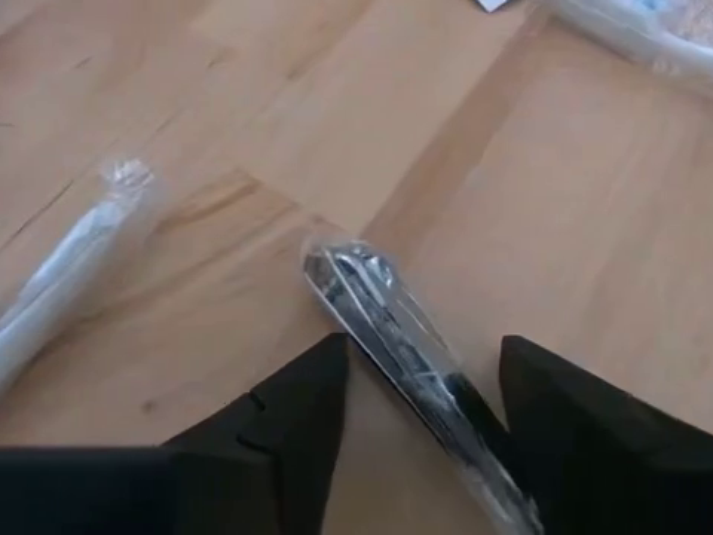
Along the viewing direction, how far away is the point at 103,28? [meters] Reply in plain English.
0.160 metres.

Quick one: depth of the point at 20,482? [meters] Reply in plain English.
Looks like 0.034 metres.

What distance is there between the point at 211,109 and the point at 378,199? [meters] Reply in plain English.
They're about 0.058 metres apart.

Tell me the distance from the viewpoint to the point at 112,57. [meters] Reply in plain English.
Its depth is about 0.155 metres.

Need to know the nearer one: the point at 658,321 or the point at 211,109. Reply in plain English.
The point at 658,321, by the look of it.

